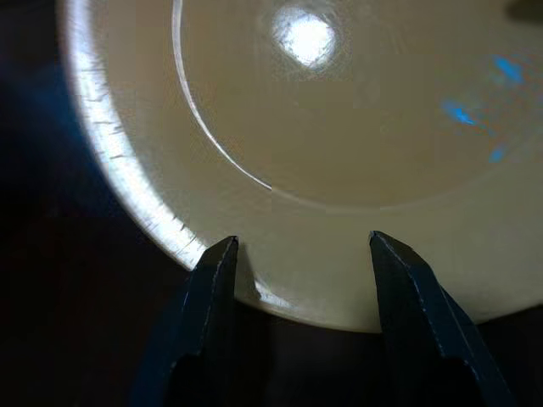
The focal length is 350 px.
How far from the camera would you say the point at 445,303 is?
0.077 meters

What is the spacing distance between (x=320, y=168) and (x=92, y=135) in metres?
0.081

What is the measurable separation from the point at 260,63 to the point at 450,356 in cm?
10.5

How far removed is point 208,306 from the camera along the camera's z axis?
0.077 m

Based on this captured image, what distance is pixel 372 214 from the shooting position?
125 mm

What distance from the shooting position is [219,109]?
0.427 ft

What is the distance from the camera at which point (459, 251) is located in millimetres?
112

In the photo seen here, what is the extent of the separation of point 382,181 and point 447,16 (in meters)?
0.056

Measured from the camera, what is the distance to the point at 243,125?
0.130 m

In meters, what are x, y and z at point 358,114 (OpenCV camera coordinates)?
(0.032, -0.033, 0.128)

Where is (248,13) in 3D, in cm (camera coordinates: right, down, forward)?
(-0.8, -6.5, 12.0)

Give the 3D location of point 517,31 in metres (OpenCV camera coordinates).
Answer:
(0.080, -0.056, 0.113)

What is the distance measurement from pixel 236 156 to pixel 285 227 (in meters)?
0.033

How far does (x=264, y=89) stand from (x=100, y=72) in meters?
0.056

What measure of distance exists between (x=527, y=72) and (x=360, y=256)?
0.261 feet

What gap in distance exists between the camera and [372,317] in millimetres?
110

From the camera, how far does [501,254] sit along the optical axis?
108 millimetres

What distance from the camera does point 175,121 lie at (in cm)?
12.8
